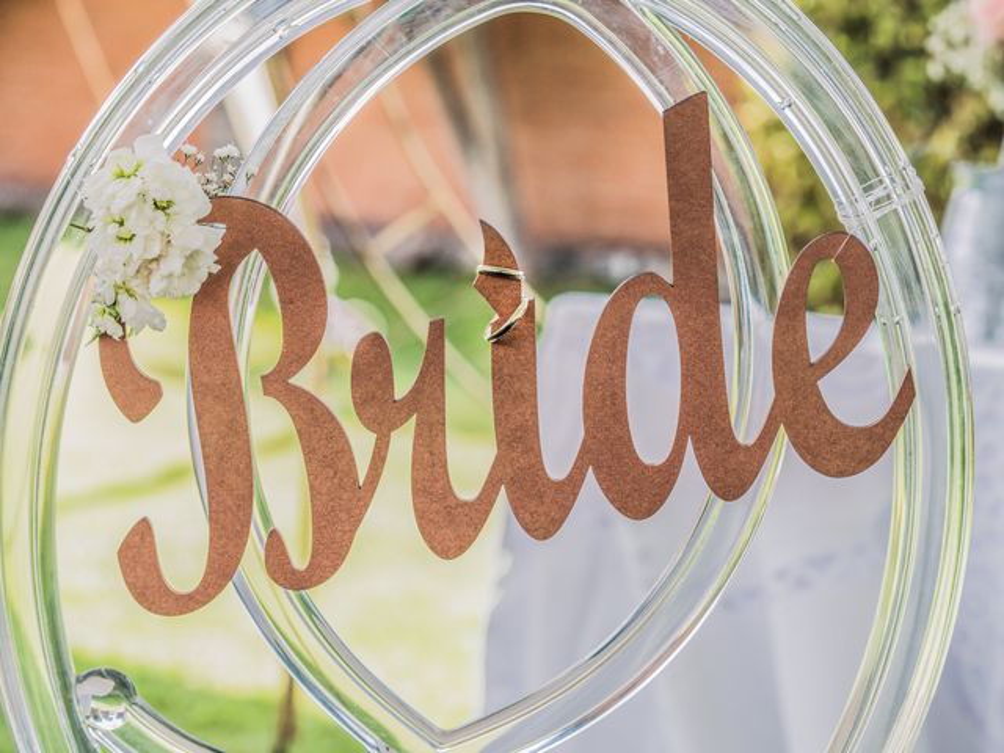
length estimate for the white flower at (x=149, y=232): 8.0 cm
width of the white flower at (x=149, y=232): 5.5 cm
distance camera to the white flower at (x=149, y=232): 78.5 cm
